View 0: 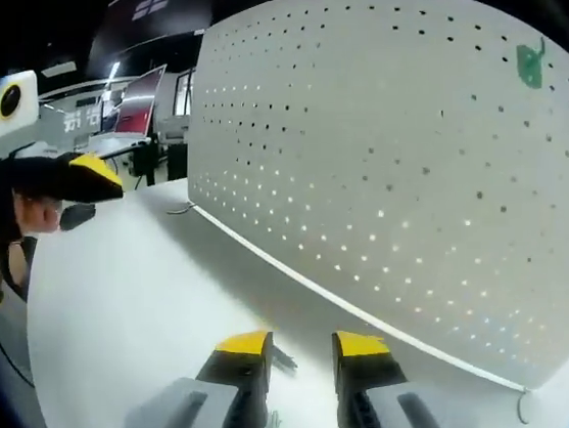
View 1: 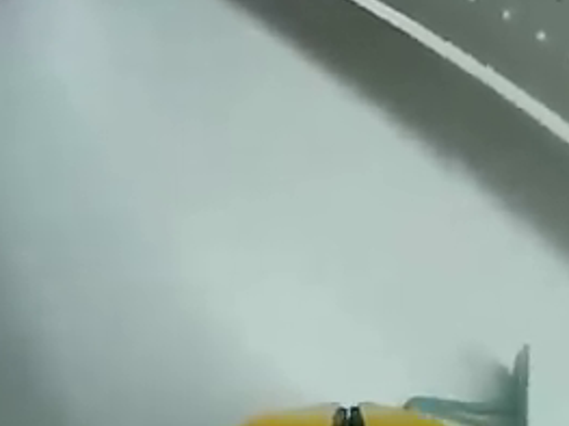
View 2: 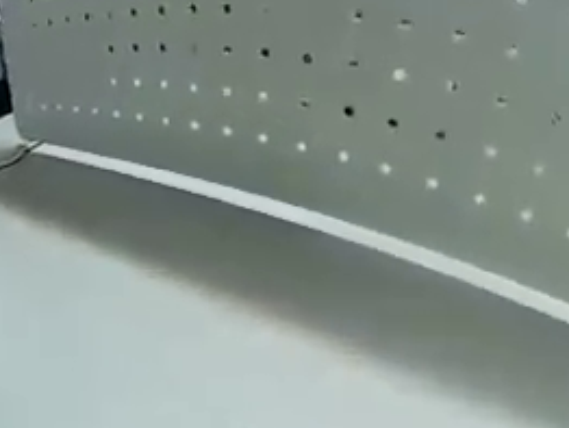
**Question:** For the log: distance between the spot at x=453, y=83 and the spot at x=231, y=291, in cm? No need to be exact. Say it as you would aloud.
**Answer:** fifteen centimetres

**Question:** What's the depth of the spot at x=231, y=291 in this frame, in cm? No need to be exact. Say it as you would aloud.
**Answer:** twenty-two centimetres

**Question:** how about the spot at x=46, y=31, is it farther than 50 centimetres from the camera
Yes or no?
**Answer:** no

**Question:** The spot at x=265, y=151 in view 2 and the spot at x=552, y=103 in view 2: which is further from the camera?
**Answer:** the spot at x=265, y=151 in view 2

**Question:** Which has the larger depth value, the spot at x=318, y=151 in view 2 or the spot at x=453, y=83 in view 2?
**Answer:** the spot at x=318, y=151 in view 2

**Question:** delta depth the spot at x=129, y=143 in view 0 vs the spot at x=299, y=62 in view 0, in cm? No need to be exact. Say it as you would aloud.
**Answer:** thirty-one centimetres

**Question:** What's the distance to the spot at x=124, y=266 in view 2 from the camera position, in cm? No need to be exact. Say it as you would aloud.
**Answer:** twenty-four centimetres

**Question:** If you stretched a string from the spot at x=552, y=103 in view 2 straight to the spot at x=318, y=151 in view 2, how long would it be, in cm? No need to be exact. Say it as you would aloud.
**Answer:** thirteen centimetres

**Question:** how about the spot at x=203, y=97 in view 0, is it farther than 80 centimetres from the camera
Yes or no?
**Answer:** no

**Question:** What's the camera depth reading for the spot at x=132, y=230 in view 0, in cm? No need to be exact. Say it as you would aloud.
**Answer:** thirty-two centimetres

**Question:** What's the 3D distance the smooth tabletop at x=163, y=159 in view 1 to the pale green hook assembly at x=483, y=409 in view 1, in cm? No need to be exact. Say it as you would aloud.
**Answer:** seventeen centimetres

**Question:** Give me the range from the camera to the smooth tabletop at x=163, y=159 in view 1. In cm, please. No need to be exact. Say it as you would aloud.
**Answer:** twenty-one centimetres

